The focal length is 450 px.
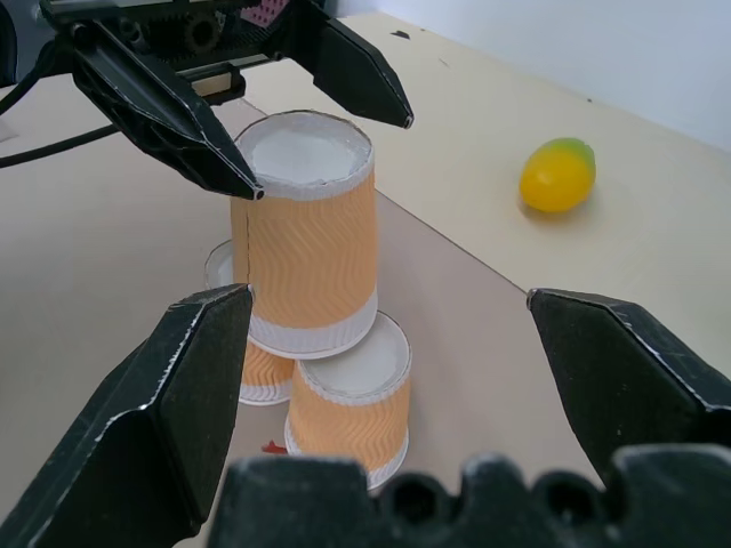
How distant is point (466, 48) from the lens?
754mm

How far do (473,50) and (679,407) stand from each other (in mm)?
802

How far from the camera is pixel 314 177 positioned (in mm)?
162

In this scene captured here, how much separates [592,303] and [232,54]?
16.4 centimetres

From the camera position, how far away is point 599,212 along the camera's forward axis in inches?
18.13

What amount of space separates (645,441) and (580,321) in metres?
0.02

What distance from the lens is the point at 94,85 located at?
0.13m

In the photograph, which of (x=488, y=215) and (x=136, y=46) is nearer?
(x=136, y=46)

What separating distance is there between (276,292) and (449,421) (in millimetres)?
157

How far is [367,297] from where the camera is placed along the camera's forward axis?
0.21 m

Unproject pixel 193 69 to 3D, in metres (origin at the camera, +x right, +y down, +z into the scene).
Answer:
(-0.064, -0.079, 0.171)

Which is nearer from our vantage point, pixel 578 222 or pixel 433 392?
pixel 433 392

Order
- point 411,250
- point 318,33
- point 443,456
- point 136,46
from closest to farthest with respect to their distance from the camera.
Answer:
1. point 136,46
2. point 318,33
3. point 443,456
4. point 411,250

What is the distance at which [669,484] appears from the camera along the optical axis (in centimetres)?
5.2

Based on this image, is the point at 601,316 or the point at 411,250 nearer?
the point at 601,316

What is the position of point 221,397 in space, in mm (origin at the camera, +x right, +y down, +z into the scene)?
(-25, 22, 80)

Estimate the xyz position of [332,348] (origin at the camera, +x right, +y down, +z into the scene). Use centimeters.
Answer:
(-1.2, 3.5, 21.0)

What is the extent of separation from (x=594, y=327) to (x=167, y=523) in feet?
0.24

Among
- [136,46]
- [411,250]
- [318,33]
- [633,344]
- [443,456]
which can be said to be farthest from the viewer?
[411,250]

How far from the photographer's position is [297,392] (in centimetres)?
22.8

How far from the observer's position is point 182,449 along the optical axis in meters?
0.06

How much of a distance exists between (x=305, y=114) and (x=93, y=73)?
0.08 m

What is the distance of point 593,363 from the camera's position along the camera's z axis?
7.7cm
